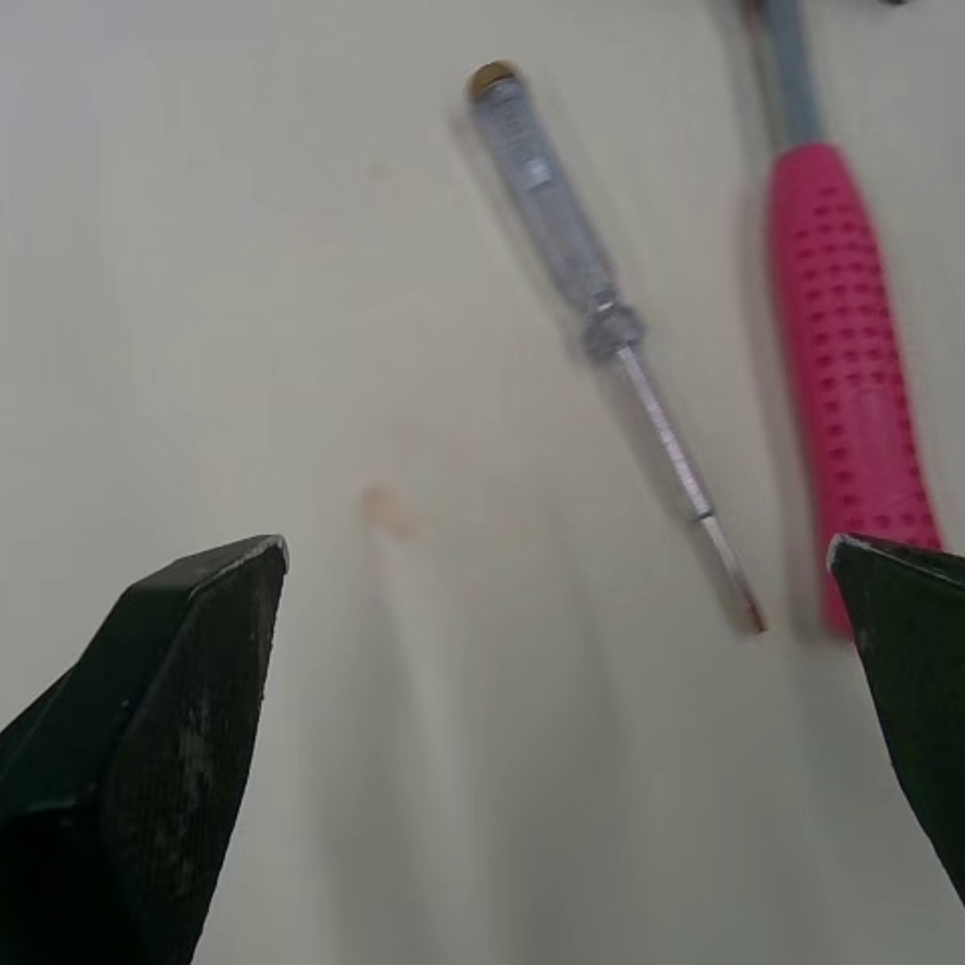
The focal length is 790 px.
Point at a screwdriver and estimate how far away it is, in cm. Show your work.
Location: (563, 236)
Opposite edges: (483, 67), (758, 633)
Size in pixels = sqrt((758 - 483)**2 + (633 - 67)**2) = 629 px
Real size ~ 13.7 cm
Depth = focal length * real size / size in pixels = 790 * 13.7 / 629 = 17.2 cm
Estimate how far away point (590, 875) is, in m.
0.139
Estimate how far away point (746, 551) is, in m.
0.156
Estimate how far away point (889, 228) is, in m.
0.175
